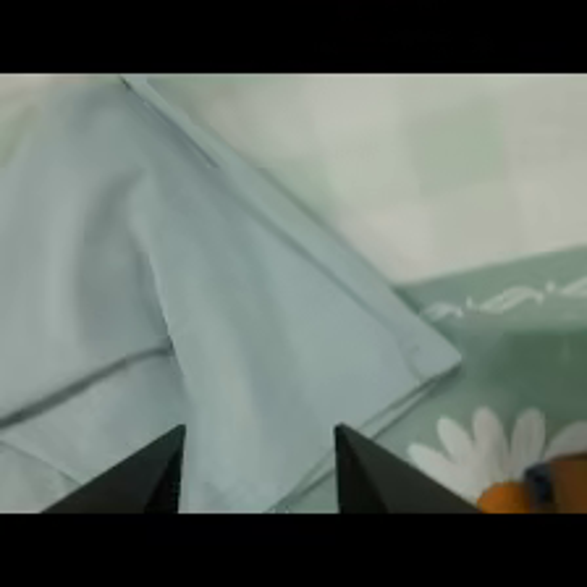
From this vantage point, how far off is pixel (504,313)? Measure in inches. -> About 11.7 in
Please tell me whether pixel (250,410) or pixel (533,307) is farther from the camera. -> Pixel (250,410)
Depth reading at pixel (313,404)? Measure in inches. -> About 13.7 in
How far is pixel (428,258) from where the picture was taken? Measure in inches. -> About 11.9 in
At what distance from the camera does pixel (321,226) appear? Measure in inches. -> About 12.5 in
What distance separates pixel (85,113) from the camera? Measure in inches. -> About 13.7 in
